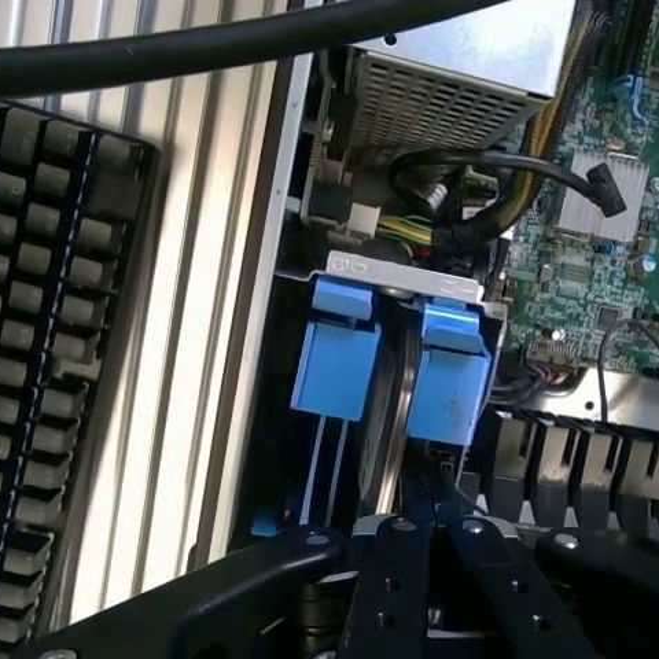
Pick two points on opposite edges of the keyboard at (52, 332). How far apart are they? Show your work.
Physical size ≈ 23.4 cm
Endpoints: (52, 116), (52, 563)
Size in pixels = 563 - 116 = 447 px
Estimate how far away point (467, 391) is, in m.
0.161
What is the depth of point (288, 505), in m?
0.196
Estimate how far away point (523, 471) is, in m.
0.235
